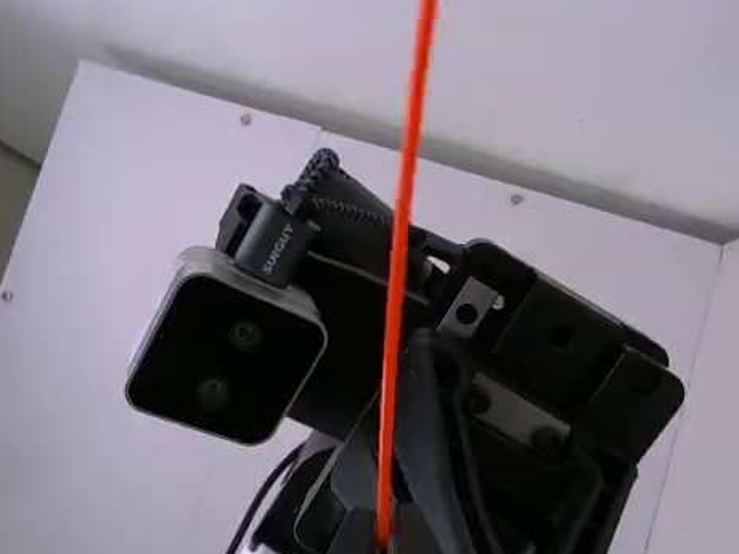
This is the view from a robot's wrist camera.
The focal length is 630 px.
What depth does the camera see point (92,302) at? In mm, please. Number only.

899

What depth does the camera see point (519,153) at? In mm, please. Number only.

859

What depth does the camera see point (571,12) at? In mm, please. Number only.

557

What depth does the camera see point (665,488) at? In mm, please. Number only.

813

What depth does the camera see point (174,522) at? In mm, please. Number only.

840

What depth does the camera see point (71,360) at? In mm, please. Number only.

886

